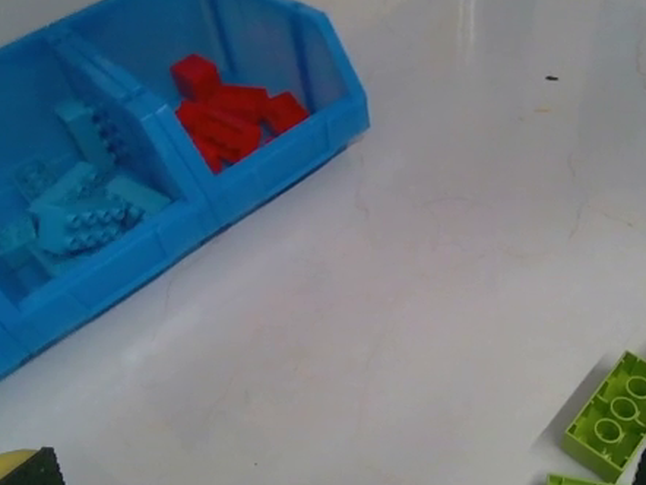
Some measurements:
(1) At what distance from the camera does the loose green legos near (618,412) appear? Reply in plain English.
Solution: Relative to the camera, the loose green legos near (618,412) sits at a depth of 30.0 cm.
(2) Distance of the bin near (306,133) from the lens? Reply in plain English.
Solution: Looking through the camera, the bin near (306,133) is about 43.8 cm away.
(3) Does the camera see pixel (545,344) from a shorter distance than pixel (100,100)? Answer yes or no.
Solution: Yes.
